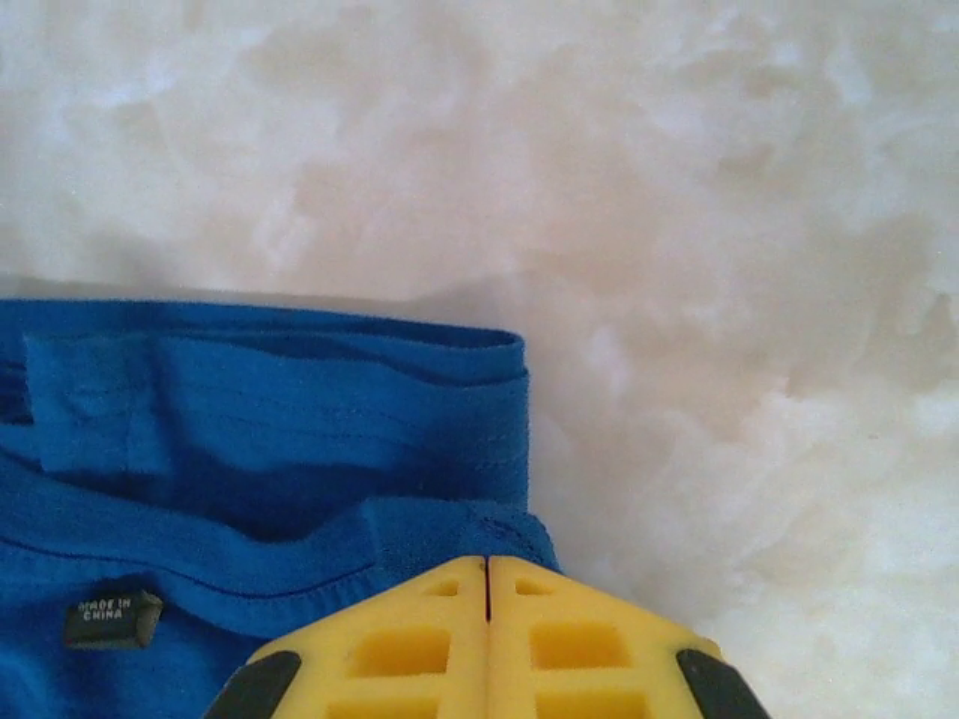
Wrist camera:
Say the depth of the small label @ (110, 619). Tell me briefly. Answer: Around 0.129 m.
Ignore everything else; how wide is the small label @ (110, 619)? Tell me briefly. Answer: Best guess: 0.011 m.
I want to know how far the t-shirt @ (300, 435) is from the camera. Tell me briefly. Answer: 0.132 m from the camera.
